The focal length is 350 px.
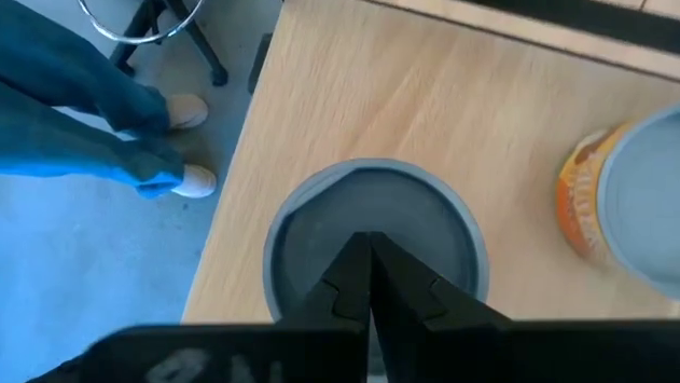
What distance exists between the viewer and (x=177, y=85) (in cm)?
110.7

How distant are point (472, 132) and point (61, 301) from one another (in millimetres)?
1477

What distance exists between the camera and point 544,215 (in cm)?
14.3

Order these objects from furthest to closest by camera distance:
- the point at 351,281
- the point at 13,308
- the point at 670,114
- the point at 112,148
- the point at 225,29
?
the point at 13,308
the point at 225,29
the point at 112,148
the point at 670,114
the point at 351,281

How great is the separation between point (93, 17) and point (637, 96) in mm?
1297

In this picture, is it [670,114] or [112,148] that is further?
[112,148]

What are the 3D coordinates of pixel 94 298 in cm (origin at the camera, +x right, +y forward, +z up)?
(-81.4, 114.3, -35.4)

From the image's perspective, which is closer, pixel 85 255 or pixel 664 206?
pixel 664 206

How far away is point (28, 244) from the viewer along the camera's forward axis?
1182 mm

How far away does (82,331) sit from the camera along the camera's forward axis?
3.774 feet

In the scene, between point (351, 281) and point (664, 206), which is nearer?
point (351, 281)

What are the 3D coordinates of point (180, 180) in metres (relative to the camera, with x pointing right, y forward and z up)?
(-0.460, 1.004, 0.031)

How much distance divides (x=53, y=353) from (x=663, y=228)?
160.2 centimetres

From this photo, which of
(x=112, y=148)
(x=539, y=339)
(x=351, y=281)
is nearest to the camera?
(x=539, y=339)

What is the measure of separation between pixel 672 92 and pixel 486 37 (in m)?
0.073

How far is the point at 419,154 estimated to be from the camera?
0.149 m

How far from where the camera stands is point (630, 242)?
112 mm

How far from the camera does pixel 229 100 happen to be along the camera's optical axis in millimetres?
1082

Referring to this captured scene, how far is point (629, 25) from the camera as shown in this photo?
0.111m

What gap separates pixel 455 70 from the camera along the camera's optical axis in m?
0.147

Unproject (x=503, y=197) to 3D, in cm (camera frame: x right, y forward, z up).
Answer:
(6.8, 14.5, -0.3)

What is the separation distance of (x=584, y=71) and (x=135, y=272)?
50.38 inches

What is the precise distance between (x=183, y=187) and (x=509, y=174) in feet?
3.376
